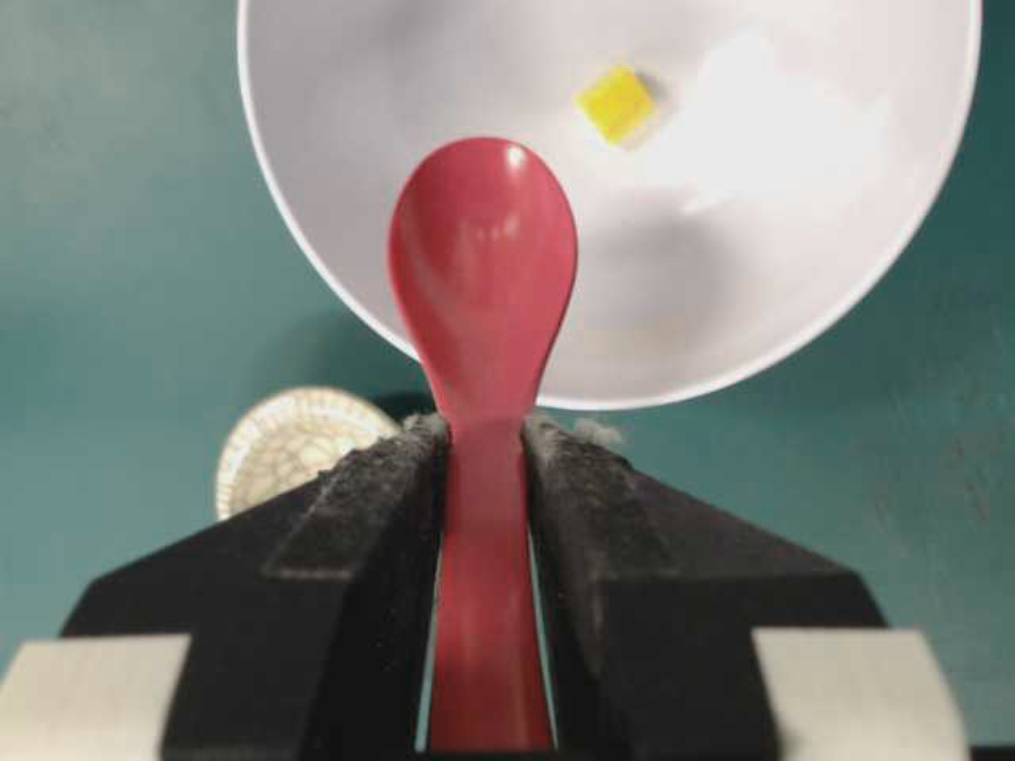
The block @ column 616, row 102 has a width of 16 mm.
A string stretched from the block @ column 616, row 102 to the bowl @ column 792, row 237 would measure 58 mm.
